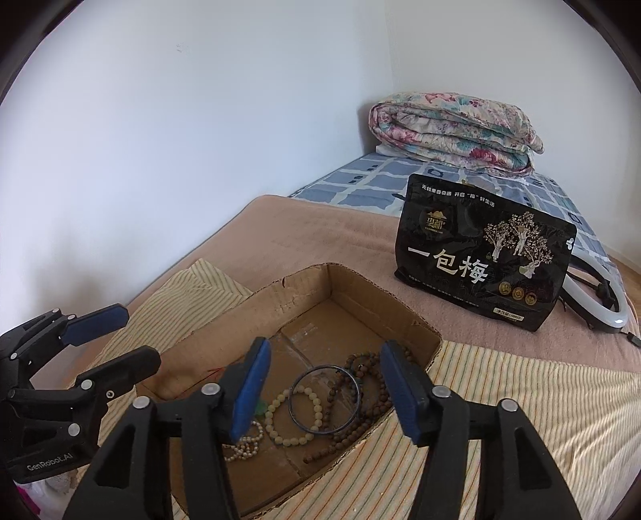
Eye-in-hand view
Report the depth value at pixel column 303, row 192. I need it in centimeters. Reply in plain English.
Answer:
Its depth is about 68cm.
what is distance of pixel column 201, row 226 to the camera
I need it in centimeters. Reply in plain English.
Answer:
The camera is 48cm from pixel column 201, row 226.
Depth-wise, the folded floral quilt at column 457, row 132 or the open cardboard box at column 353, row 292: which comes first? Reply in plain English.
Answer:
The open cardboard box is closest.
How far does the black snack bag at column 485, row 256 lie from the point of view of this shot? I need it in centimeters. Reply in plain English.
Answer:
About 26cm.
